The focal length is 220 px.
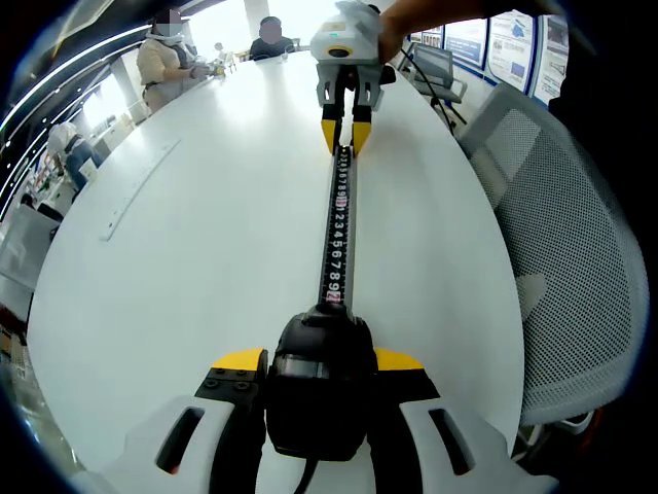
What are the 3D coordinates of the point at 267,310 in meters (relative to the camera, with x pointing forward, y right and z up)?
(0.175, -0.049, -0.046)

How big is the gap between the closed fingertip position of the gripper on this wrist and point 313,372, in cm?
4.9

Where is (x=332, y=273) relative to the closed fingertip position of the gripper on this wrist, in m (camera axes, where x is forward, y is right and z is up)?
(0.067, 0.001, 0.044)

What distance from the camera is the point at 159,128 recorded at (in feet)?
1.614

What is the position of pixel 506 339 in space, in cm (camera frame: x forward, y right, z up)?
(14.2, 16.8, -7.8)

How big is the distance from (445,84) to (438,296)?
113.91 inches

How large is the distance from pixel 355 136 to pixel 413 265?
16.9 centimetres

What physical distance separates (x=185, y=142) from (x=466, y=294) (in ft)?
1.866

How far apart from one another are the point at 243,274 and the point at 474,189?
0.302 m

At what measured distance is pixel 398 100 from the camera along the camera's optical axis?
0.409 meters

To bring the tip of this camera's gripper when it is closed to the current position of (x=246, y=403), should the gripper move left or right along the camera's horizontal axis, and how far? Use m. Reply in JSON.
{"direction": "left", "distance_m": 0.033}

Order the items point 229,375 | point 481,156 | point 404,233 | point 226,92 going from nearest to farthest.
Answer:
1. point 229,375
2. point 404,233
3. point 481,156
4. point 226,92

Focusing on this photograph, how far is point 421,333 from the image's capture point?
157mm

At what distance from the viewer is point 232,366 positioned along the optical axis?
0.087m

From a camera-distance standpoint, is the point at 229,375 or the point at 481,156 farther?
the point at 481,156

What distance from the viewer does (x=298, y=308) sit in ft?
0.574

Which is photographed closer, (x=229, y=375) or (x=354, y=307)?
(x=229, y=375)

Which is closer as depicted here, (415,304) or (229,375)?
(229,375)

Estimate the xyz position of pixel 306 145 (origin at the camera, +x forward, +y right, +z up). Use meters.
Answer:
(0.300, -0.030, 0.165)

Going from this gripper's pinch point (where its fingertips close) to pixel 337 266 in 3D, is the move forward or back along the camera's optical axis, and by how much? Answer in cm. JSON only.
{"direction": "forward", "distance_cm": 7.0}

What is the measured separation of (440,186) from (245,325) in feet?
0.882

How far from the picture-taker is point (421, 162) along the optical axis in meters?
0.270

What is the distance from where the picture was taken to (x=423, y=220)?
215 millimetres

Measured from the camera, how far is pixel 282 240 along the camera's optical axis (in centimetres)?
21.1

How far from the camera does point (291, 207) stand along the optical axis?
0.233 metres

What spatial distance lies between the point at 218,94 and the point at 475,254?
89.5 cm

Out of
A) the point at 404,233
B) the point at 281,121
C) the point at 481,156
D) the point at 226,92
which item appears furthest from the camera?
the point at 226,92
